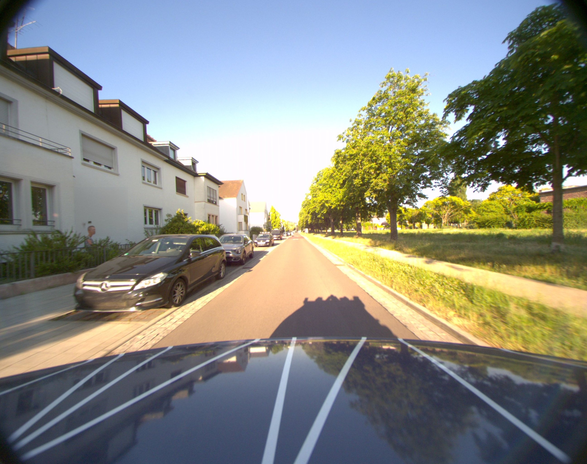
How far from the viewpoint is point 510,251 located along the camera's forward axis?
8552mm

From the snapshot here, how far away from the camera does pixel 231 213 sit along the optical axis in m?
35.0

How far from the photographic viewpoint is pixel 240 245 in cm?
1073

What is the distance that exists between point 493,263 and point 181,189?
68.7ft

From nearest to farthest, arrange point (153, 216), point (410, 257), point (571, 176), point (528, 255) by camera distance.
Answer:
point (571, 176) < point (528, 255) < point (410, 257) < point (153, 216)

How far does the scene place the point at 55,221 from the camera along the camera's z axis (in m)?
7.87

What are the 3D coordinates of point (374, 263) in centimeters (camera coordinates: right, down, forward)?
(321, 117, 824)

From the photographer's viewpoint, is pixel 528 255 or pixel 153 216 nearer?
pixel 528 255

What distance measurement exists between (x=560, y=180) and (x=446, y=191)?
26.6 ft

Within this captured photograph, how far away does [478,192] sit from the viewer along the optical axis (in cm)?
938

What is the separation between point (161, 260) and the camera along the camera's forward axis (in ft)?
16.4

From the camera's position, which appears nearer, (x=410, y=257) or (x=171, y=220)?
(x=410, y=257)

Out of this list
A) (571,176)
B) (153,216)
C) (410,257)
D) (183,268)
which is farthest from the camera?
(153,216)

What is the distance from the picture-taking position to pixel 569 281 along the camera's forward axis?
4.94 metres

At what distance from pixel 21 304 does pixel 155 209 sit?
36.8 feet

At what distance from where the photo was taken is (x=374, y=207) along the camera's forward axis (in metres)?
26.9

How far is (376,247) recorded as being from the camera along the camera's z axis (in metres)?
15.2

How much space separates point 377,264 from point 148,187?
15.3 metres

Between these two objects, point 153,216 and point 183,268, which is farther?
point 153,216

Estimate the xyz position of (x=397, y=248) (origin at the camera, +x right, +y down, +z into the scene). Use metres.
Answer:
(6.46, 0.90, 12.97)

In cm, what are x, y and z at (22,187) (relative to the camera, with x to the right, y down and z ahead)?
(-912, -159, 692)

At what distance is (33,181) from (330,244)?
15995 mm

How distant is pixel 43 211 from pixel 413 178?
18603mm
